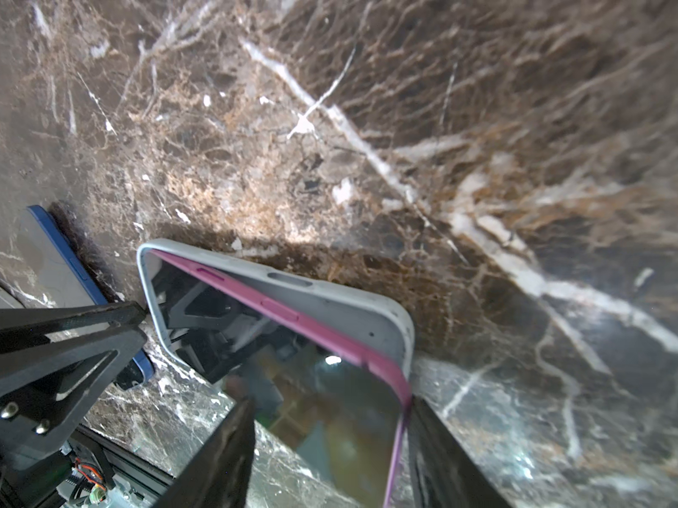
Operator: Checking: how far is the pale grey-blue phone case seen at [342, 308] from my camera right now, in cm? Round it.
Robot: 11 cm
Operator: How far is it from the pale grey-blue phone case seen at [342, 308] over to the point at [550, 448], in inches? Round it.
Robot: 3 in
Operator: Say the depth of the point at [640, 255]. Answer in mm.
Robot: 75 mm
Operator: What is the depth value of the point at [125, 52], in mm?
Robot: 124 mm
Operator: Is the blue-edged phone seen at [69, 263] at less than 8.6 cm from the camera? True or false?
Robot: false
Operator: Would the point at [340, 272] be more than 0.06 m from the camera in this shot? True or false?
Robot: true
